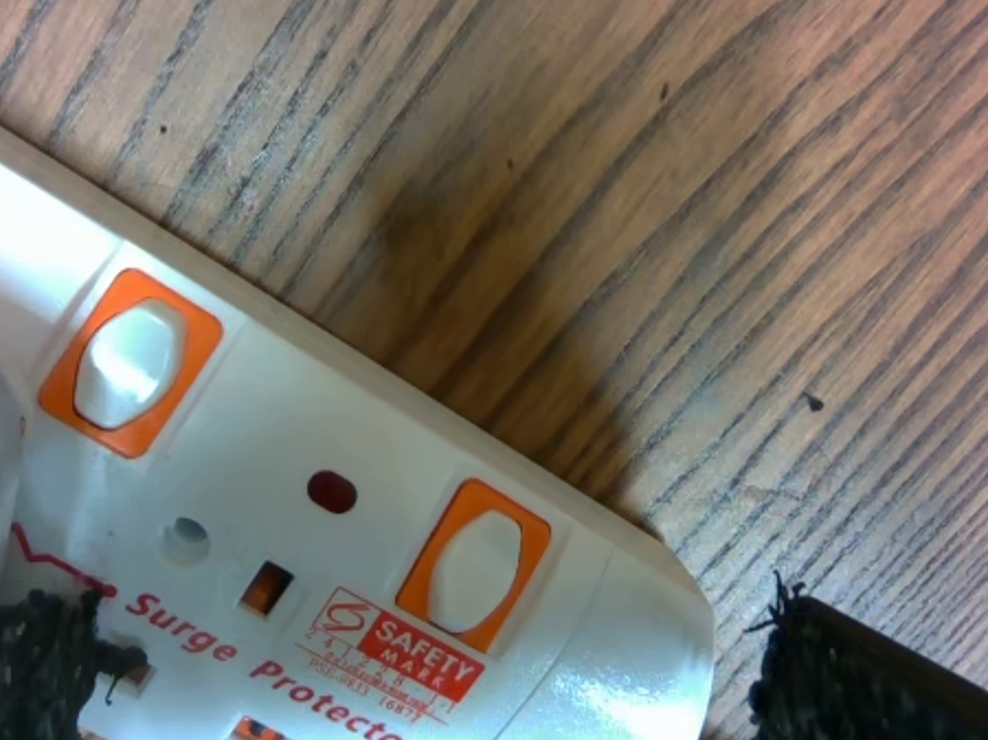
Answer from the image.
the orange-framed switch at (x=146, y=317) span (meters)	0.02
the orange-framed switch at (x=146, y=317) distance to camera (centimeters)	9
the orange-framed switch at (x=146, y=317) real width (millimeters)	15
